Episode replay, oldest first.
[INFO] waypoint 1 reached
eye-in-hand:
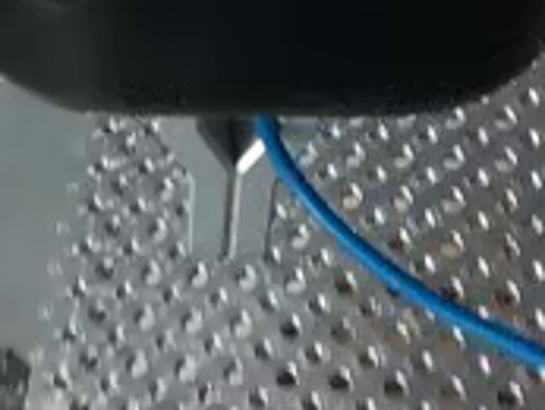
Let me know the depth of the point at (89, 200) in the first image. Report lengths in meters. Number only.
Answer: 0.413
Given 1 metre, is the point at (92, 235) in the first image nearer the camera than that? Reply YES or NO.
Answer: YES
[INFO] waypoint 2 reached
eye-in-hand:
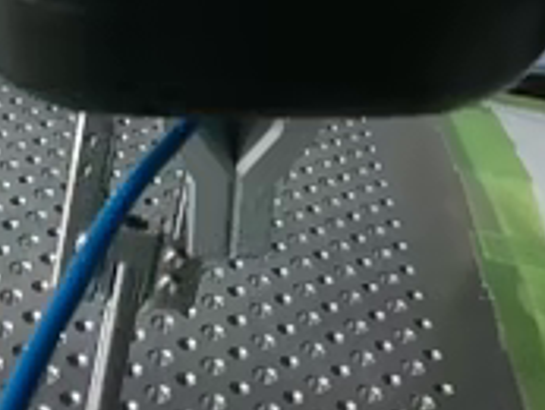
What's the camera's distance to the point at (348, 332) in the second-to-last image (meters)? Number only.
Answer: 0.381
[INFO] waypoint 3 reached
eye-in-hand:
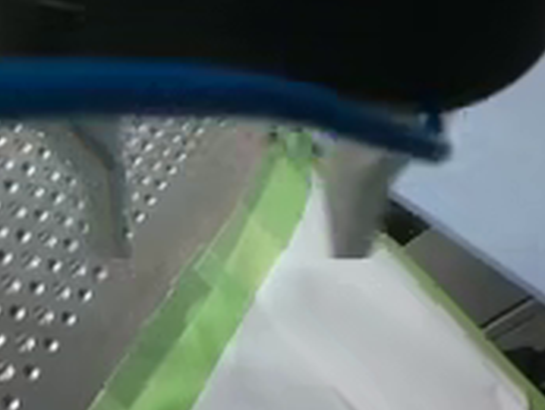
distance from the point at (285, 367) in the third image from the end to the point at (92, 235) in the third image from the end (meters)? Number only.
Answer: 0.101
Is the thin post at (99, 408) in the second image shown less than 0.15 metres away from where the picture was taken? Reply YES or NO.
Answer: NO
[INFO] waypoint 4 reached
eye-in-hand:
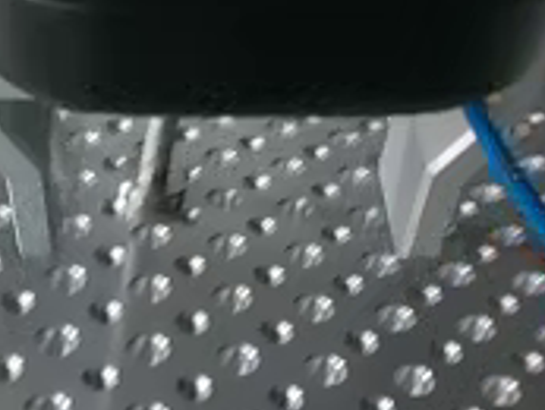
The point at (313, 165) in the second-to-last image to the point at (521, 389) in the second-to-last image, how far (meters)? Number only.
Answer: 0.242
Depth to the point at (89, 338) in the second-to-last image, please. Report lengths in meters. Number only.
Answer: 0.425
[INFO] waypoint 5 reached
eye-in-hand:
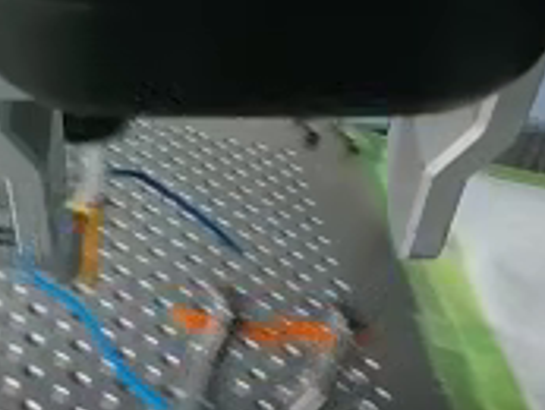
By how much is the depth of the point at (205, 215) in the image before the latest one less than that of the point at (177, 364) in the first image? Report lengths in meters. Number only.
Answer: 0.125
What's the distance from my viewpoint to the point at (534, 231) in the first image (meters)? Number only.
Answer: 0.390
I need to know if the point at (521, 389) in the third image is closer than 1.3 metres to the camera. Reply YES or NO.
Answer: YES
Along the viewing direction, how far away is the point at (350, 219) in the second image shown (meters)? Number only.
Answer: 0.478
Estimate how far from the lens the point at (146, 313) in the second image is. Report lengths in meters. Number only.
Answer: 0.376
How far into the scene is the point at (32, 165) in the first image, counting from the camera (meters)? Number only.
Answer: 0.424
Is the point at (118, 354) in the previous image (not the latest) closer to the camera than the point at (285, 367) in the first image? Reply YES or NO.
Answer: YES
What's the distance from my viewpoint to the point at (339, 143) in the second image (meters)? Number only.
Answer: 0.552
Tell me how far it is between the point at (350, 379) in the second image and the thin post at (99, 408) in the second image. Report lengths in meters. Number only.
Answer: 0.160
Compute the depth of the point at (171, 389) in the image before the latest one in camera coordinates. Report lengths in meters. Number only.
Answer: 0.200
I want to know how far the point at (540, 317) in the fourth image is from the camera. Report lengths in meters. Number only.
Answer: 0.250
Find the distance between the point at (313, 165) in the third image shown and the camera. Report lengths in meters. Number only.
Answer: 0.723
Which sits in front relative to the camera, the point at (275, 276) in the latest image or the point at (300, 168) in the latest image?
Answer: point at (275, 276) in the latest image
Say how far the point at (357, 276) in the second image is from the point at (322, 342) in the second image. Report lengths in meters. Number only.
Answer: 0.056
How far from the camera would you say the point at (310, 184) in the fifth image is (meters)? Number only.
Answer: 0.604
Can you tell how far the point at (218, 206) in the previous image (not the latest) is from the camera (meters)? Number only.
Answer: 0.258
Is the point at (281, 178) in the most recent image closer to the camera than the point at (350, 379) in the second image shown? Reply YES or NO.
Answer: NO
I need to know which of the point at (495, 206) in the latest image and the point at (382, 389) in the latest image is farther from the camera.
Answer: point at (495, 206) in the latest image
